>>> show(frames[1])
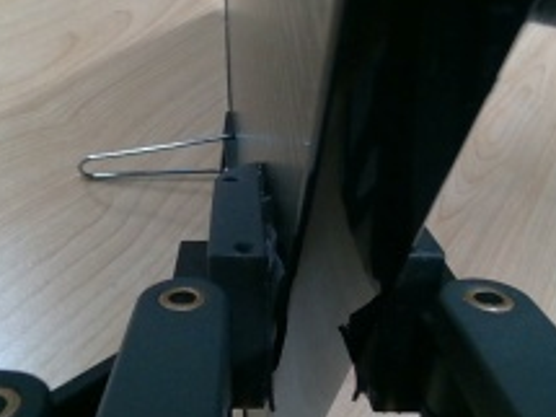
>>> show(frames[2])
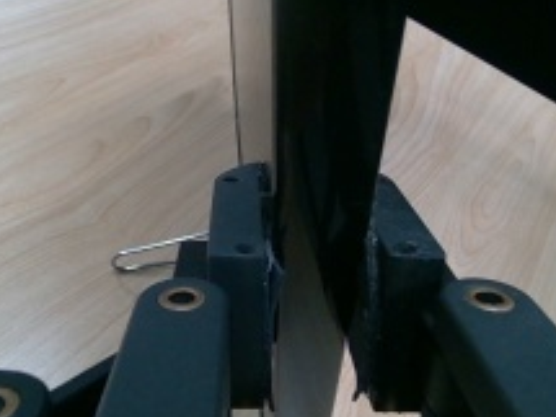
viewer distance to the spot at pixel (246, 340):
8.2 centimeters
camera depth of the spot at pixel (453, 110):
52.3 centimeters
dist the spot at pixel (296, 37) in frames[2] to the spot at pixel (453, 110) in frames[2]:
49.0 centimeters
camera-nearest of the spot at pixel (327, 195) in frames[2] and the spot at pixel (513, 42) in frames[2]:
the spot at pixel (327, 195) in frames[2]
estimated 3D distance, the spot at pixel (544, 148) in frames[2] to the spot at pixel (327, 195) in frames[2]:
50.9 centimeters
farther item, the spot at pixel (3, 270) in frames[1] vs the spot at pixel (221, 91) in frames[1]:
the spot at pixel (221, 91) in frames[1]
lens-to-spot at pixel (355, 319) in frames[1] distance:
7.6 centimeters
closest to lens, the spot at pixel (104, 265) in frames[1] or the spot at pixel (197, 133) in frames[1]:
the spot at pixel (104, 265) in frames[1]
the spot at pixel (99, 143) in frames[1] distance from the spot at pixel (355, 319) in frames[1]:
22.3 centimeters
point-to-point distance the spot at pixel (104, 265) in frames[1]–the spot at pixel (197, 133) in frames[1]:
9.6 centimeters
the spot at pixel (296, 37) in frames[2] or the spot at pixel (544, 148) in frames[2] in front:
the spot at pixel (296, 37) in frames[2]
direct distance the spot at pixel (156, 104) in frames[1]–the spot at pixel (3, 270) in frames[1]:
12.3 centimeters
